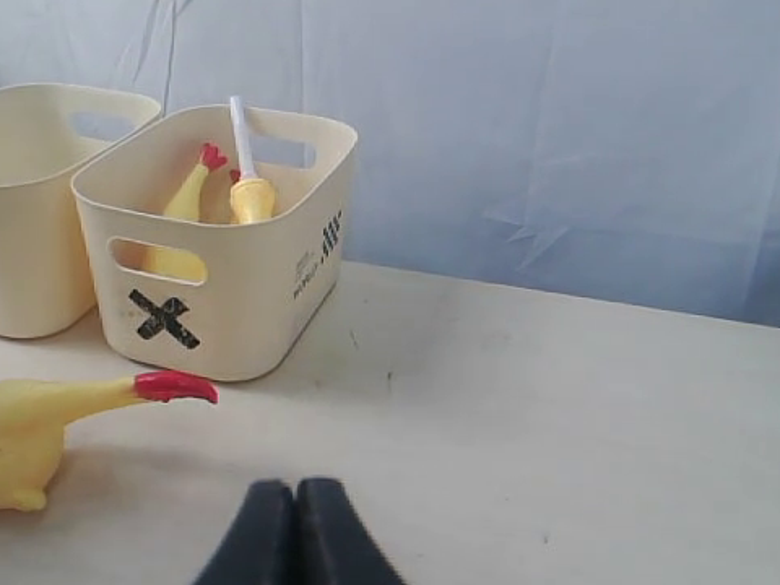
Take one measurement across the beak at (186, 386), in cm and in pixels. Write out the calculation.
Physical size: about 5.3 cm
Opposite edges: (133, 385), (215, 388)
Apparent size = sqrt((215 - 133)^2 + (388 - 385)^2) = 82 px
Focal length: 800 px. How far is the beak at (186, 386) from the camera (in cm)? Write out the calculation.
Depth = focal length * physical size / apparent size = 800 * 5.3 / 82 = 51.7 cm
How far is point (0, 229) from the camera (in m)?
0.607
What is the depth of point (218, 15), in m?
0.853
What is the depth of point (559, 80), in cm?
78.2
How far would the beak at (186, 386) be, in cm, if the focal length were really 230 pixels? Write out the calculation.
Depth = focal length * physical size / apparent size = 230 * 5.3 / 82 = 14.9 cm
